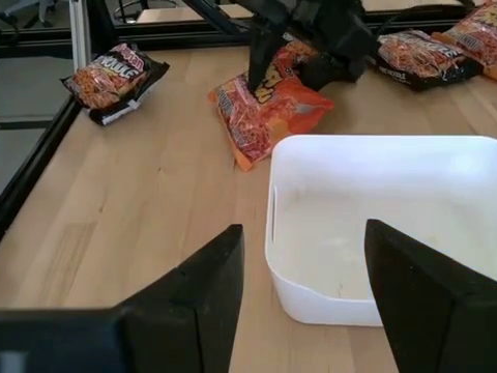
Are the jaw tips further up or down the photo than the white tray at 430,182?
down

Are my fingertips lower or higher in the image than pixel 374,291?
higher

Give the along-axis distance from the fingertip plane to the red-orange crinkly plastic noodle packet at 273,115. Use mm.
roughly 289 mm

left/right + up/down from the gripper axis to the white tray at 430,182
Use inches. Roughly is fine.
right: 6 in, down: 2 in

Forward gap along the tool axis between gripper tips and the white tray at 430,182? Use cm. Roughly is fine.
roughly 20 cm

